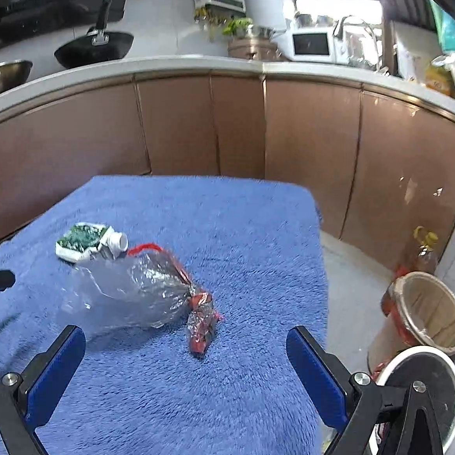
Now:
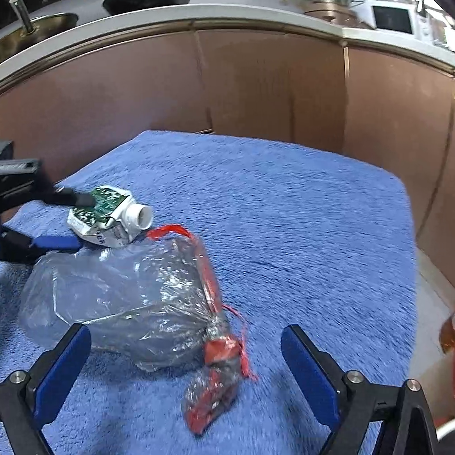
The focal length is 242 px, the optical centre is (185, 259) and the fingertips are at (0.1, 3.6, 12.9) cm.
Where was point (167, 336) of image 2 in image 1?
[166, 300]
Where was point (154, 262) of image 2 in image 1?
[140, 267]
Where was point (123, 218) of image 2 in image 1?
[108, 243]
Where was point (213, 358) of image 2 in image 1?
[198, 304]
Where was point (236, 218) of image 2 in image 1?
[186, 236]
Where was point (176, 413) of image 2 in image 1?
[181, 351]
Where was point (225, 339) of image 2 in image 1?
[201, 293]
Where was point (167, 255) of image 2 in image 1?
[146, 263]
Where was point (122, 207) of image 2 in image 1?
[106, 236]
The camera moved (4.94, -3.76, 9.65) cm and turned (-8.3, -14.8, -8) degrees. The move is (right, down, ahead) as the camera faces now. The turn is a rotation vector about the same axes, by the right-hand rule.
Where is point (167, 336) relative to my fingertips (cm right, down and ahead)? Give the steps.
In image 1: (166, 300)
Lens distortion: small
With the camera's turn undone = (166, 300) rotated by (8.3, 14.8, 8) degrees = (226, 266)
Shift in y = 266 - 336 = -70 px
Pixels from centre = 266 - 259 = 7 px
Depth = (focal length * move down - pixels from centre * move ahead) / shift = (242 * (-3.76) - 7 * 9.65) / (-70) = (-909.92 - 67.55) / (-70) = -977.47 / (-70) = 14.0 cm
Right of the camera ≈ -1.1 cm
Down from the camera ≈ 4.6 cm
From the fingertips = (right, down, depth) - fingertips = (-1.1, 4.6, 14.0) - (0.1, 3.6, 12.9) = (-1.2, 1.0, 1.1) cm
Would closing now pinch that exact spot? maybe
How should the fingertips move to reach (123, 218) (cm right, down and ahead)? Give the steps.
In image 1: (108, 243)
Lens distortion: small
With the camera's turn undone = (108, 243) rotated by (8.3, 14.8, 8) degrees = (177, 203)
Shift in x = 177 - 123 = 54 px
Pixels from centre = 177 - 185 = -8 px
Depth = (focal length * move right - pixels from centre * move ahead) / shift = (242 * 4.94 - (-8) * 9.65) / 54 = (1195.48 - (-77.2)) / 54 = 1272.68 / 54 = 23.6 cm
Right of the camera ≈ -6.2 cm
Down from the camera ≈ -4.1 cm
From the fingertips = (right, down, depth) - fingertips = (-6.2, -4.1, 23.6) - (0.1, 3.6, 12.9) = (-6.3, -7.7, 10.7) cm
Would closing now pinch that exact spot? no
